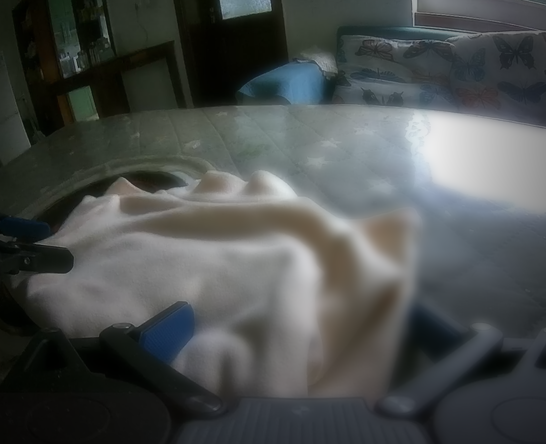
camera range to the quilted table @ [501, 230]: 7.6 inches
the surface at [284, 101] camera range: 47.8 inches
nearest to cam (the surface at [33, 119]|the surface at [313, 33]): the surface at [313, 33]
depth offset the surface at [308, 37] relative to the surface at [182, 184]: 58.0 inches
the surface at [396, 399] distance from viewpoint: 2.3 inches
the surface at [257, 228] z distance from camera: 7.9 inches
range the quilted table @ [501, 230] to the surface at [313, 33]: 77.1 inches
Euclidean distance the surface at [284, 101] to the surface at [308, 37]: 35.7 inches
